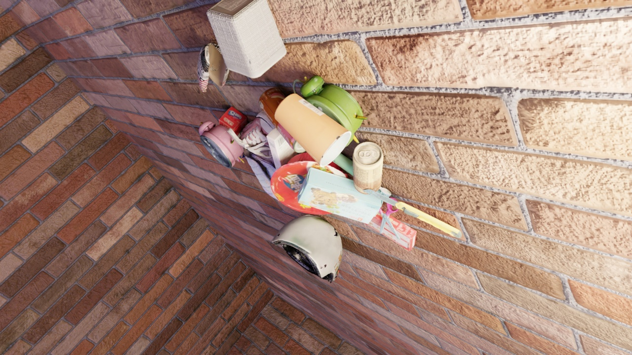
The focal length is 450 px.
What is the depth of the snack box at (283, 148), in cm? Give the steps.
Edges: (266, 135), (287, 162)
Real size ≈ 7.8 cm
Size in the image = sqrt((287 - 266)^2 + (162 - 135)^2) = 34 px
Depth = focal length * real size / size in the image = 450 * 7.8 / 34 = 103.2 cm
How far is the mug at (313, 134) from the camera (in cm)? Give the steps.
Edges: (282, 100), (340, 152)
Real size ≈ 13.6 cm
Size in the image = sqrt((340 - 282)^2 + (152 - 100)^2) = 78 px
Depth = focal length * real size / size in the image = 450 * 13.6 / 78 = 78.5 cm
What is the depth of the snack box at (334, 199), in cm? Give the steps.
Edges: (302, 184), (381, 206)
Real size ≈ 18.0 cm
Size in the image = sqrt((381 - 302)^2 + (206 - 184)^2) = 82 px
Depth = focal length * real size / size in the image = 450 * 18.0 / 82 = 98.8 cm
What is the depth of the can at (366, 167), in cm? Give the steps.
Edges: (364, 141), (364, 193)
Real size ≈ 10.3 cm
Size in the image = 193 - 141 = 52 px
Depth = focal length * real size / size in the image = 450 * 10.3 / 52 = 89.1 cm
